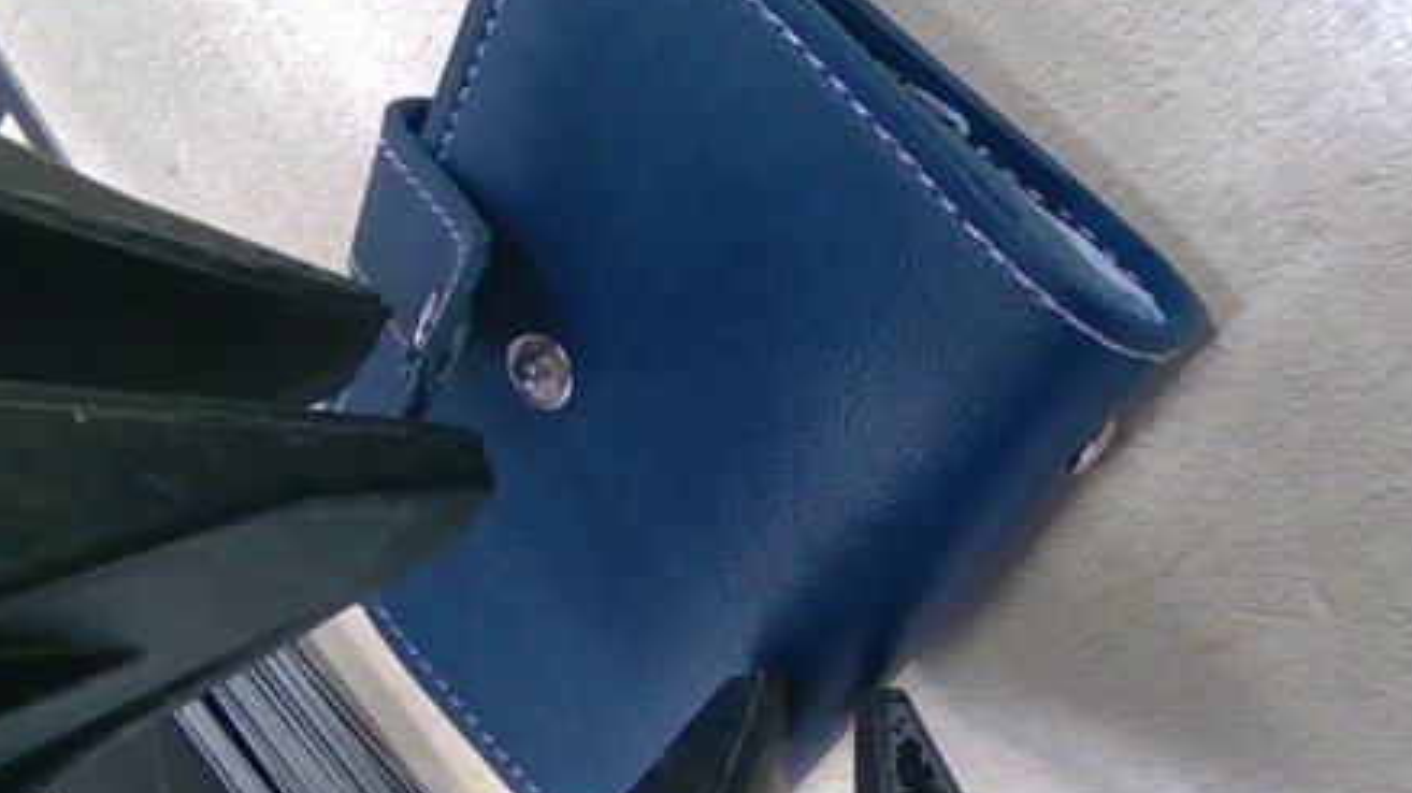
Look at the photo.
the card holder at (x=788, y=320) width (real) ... 80 millimeters
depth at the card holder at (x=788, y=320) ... 133 millimeters
